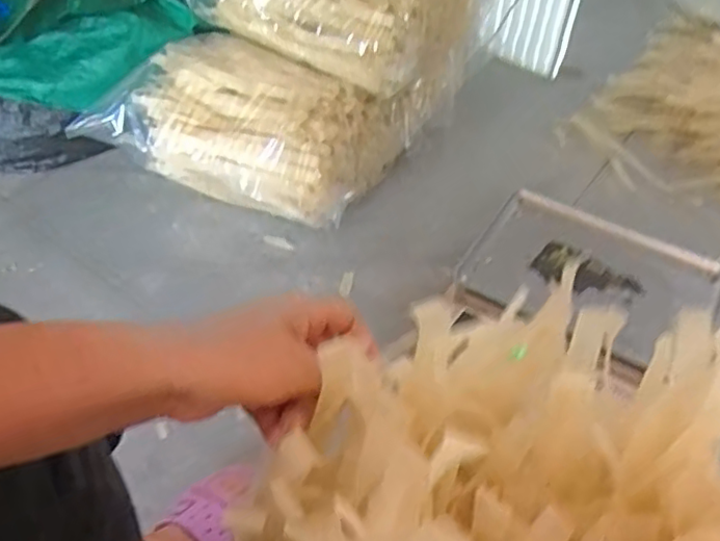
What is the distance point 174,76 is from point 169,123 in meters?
0.08

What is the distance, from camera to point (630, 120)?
4.479 feet

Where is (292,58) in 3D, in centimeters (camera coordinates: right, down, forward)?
(-10.7, -33.4, 102.4)

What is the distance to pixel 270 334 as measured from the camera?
0.33m

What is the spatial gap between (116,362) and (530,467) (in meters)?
0.23

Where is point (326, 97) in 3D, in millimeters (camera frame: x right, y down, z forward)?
(-52, -269, 1009)

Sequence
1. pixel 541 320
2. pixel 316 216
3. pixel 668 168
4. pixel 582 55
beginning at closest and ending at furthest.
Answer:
pixel 541 320, pixel 316 216, pixel 668 168, pixel 582 55

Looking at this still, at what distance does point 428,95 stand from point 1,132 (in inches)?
30.02

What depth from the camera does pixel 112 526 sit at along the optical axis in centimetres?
50.4

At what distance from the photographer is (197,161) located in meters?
1.04

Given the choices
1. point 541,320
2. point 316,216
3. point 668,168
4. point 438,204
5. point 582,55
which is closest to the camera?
point 541,320

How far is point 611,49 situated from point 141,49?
55.41 inches

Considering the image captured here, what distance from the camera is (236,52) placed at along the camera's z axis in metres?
1.08

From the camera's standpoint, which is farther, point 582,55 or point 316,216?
point 582,55

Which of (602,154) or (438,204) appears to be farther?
(602,154)

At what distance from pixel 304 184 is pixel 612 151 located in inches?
27.29

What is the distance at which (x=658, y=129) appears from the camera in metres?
1.34

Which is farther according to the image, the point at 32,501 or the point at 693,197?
the point at 693,197

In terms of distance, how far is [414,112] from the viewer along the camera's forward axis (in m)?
1.20

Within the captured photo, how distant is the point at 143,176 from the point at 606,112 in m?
0.95

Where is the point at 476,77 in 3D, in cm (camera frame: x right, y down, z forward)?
(25.2, -41.7, 140.2)

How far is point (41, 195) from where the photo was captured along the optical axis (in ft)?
3.85

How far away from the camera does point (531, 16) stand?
75.42 inches
